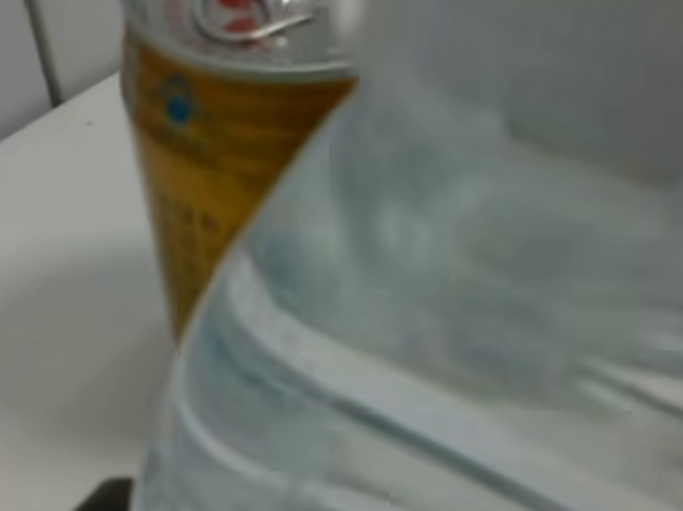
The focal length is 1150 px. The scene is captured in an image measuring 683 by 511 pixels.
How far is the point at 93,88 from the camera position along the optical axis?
347mm

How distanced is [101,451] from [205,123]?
8.3 centimetres

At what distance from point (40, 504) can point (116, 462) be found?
0.02m

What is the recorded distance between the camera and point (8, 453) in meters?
0.23

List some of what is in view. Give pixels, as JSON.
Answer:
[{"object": "bottle", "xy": [543, 432]}]

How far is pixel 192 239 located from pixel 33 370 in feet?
0.24

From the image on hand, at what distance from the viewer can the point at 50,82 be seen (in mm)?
337

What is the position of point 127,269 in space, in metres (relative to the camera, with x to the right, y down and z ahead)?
(-0.051, 0.003, 0.277)

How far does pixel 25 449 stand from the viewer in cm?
23.1

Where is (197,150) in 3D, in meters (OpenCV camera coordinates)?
(-0.023, -0.017, 0.182)

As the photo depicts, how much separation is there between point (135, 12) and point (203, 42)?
0.039 ft

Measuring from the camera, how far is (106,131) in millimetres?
327

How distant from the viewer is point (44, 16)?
33.0cm

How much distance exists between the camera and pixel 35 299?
268 mm

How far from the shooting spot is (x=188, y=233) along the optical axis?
0.641ft
